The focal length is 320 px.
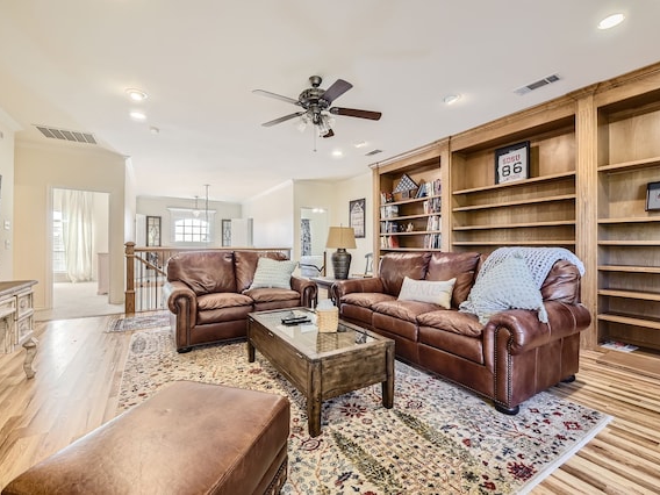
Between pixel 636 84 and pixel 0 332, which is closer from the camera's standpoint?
pixel 0 332

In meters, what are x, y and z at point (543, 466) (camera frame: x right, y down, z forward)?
(1.00, 1.03, 1.50)

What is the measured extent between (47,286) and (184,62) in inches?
174

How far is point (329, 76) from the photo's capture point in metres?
2.83

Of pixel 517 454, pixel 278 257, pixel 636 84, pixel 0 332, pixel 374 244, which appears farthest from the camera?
pixel 374 244

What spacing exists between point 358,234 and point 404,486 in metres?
5.75

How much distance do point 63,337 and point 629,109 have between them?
6452 millimetres

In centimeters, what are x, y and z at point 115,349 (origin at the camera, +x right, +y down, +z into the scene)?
(-214, 102, 316)

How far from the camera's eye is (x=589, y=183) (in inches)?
124

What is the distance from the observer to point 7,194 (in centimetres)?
407

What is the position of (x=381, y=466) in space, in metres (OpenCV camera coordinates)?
(0.24, 1.03, 1.50)

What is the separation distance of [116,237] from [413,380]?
5.24 m

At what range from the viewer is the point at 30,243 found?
15.6 ft

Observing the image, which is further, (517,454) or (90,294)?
(90,294)

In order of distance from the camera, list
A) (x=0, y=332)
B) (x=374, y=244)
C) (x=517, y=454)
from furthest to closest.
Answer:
1. (x=374, y=244)
2. (x=0, y=332)
3. (x=517, y=454)

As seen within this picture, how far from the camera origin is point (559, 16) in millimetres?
2114

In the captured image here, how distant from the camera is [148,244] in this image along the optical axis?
9773 mm

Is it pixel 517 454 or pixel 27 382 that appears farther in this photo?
pixel 27 382

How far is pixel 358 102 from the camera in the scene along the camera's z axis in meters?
3.38

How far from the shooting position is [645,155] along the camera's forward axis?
10.1ft

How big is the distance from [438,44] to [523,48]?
0.67 m

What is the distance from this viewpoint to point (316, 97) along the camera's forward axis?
9.04 ft

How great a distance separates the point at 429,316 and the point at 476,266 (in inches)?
33.4
